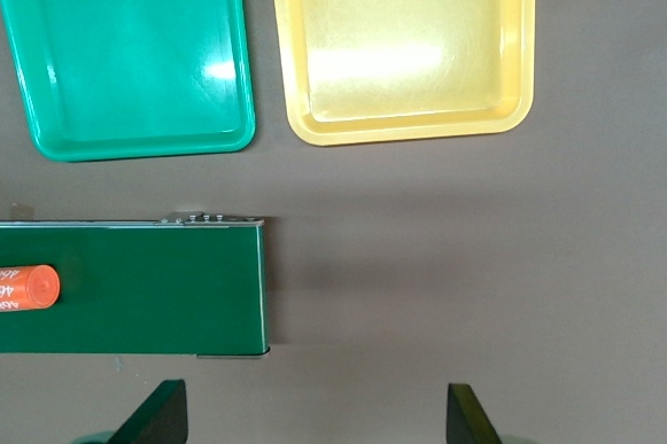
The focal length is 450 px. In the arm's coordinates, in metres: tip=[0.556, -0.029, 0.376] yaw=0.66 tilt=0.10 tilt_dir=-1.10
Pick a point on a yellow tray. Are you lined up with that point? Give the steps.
Yellow tray: pixel (405, 46)
Spot straight below the gripper: (344, 215)
Error right in the picture ≈ 0.072 m
Error up in the picture ≈ 0.189 m
Picture right, in the arm's axes = (cos(yaw), sin(yaw)) = (cos(0.66), sin(0.66)) = (0.790, 0.613)
Picture up, in the arm's axes = (-sin(yaw), cos(yaw)) = (-0.613, 0.790)
Move = error right × picture right + error up × picture up = 0.072 × (0.790, 0.613) + 0.189 × (-0.613, 0.790) = (-0.059, 0.193) m
Target = tip + move = (0.556, -0.029) + (-0.059, 0.193) = (0.497, 0.164) m
Length of the move = √((-0.059)² + 0.193²) = 0.202 m
Lined up (within 0.02 m)? 0.202 ≥ 0.02, so no
